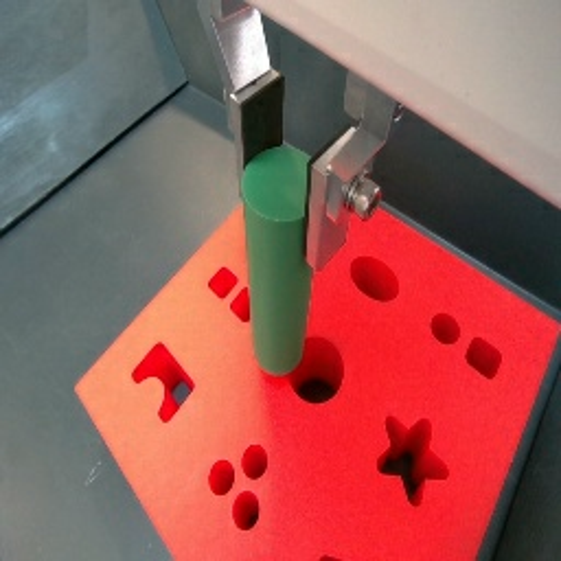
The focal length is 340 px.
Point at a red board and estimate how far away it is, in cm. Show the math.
Location: (399, 426)
Endpoints: (77, 385), (540, 385)
Apparent size = 540 - 77 = 463 px
Physical size ≈ 29.5 cm
Distance = focal length × physical size / apparent size = 340 × 29.5 / 463 = 21.7 cm
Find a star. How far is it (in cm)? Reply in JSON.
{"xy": [410, 456], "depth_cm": 22.7}
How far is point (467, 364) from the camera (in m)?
0.211
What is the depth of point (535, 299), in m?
0.282
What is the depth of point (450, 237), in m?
0.314
